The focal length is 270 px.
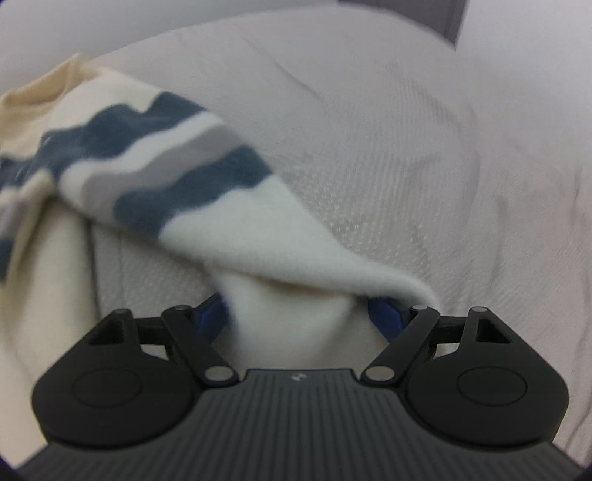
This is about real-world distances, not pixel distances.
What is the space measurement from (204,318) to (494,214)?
0.641 feet

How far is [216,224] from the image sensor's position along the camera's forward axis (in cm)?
12.5

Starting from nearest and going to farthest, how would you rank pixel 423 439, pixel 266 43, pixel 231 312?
pixel 423 439 < pixel 231 312 < pixel 266 43

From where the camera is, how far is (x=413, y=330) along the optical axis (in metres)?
0.08

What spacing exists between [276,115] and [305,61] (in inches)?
4.85

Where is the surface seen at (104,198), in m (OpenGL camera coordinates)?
(-0.120, 0.021, -0.135)

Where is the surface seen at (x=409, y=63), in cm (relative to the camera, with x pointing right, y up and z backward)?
(13.6, 21.8, -28.9)

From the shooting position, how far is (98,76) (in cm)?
25.4

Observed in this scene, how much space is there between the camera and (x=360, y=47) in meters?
0.31

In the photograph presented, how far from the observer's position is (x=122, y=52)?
36.3cm

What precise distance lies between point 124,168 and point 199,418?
0.530ft

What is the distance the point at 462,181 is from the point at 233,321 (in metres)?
0.18

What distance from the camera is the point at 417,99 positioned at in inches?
9.08

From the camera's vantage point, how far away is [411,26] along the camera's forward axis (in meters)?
0.44

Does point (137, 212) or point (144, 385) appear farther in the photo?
point (137, 212)

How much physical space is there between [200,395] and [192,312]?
0.147 ft

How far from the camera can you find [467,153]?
196mm

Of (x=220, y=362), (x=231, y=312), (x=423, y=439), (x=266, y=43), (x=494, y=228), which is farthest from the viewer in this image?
(x=266, y=43)

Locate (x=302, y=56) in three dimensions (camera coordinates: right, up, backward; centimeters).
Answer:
(-0.1, 20.7, -27.9)

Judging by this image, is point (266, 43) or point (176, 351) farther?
point (266, 43)

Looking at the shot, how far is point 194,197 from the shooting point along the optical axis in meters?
0.14

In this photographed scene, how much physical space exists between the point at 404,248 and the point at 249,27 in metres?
0.46

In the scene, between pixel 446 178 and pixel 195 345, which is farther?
pixel 446 178
